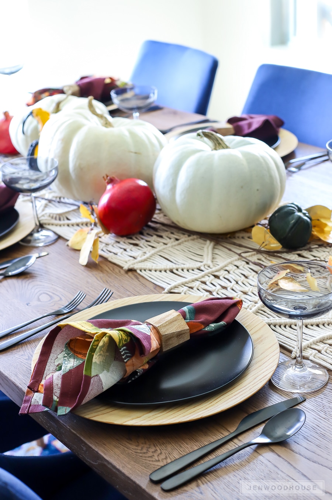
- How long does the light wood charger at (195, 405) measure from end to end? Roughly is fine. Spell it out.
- Three hundred thirteen millimetres
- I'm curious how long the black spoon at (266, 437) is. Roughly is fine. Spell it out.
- One hundred ninety-six millimetres
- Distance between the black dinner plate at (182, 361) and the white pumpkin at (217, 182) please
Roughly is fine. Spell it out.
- Four hundred sixty millimetres
